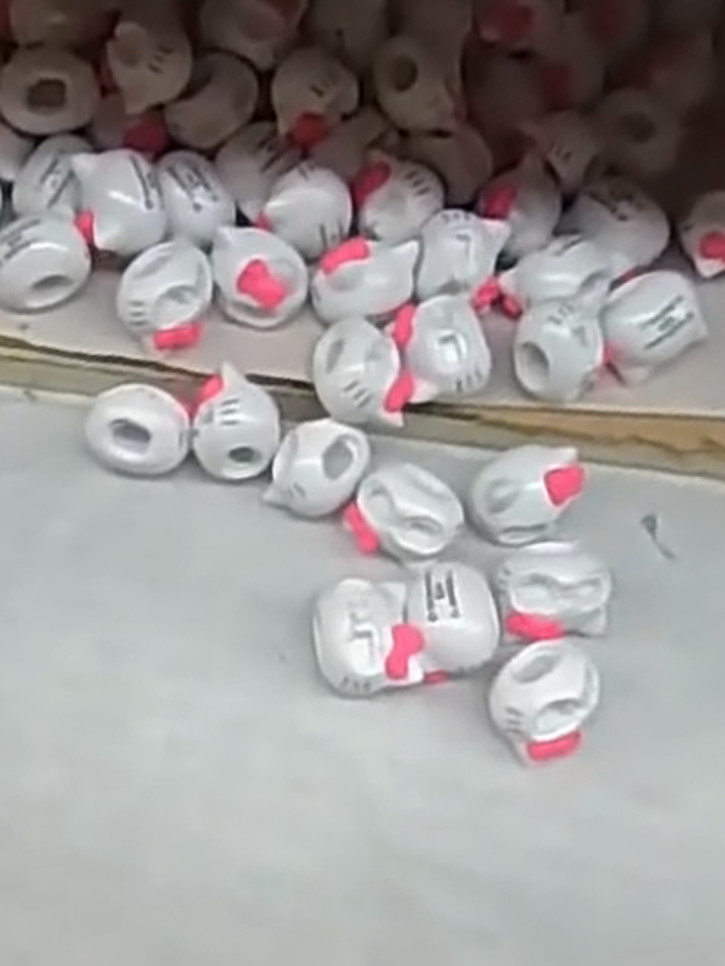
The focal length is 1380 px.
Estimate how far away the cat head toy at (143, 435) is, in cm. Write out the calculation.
Opposite edges: (84, 429), (190, 429)
Physical size ≈ 2.6 cm
Apparent size = 190 - 84 = 106 px
Depth = focal length × physical size / apparent size = 1380 × 2.6 / 106 = 33.8 cm
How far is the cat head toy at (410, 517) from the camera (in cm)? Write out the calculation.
Opposite edges: (342, 514), (464, 514)
Physical size ≈ 2.9 cm
Apparent size = 464 - 342 = 122 px
Depth = focal length × physical size / apparent size = 1380 × 2.9 / 122 = 32.8 cm
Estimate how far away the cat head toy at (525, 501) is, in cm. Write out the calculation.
Opposite edges: (467, 492), (580, 492)
Physical size ≈ 2.7 cm
Apparent size = 580 - 467 = 113 px
Depth = focal length × physical size / apparent size = 1380 × 2.7 / 113 = 33.0 cm
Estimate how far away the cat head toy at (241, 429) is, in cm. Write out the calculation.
Opposite edges: (231, 365), (231, 481)
Physical size ≈ 2.8 cm
Apparent size = 481 - 365 = 116 px
Depth = focal length × physical size / apparent size = 1380 × 2.8 / 116 = 33.3 cm
